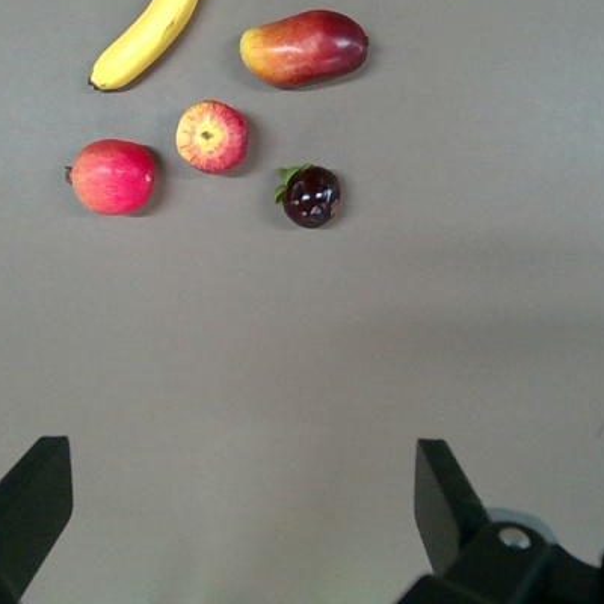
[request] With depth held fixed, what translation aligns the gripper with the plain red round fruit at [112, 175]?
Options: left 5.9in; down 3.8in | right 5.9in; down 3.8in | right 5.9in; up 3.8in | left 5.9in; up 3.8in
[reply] left 5.9in; up 3.8in
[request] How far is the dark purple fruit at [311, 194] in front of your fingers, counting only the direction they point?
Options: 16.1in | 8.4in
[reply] 16.1in
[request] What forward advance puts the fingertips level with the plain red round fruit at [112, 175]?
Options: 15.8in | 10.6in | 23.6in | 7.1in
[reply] 15.8in
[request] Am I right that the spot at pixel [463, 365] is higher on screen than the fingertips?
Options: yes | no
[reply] yes
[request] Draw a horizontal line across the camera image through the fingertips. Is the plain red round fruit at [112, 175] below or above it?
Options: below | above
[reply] above
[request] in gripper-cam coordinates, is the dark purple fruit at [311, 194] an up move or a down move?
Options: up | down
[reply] up
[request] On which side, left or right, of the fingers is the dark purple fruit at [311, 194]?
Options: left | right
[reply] right
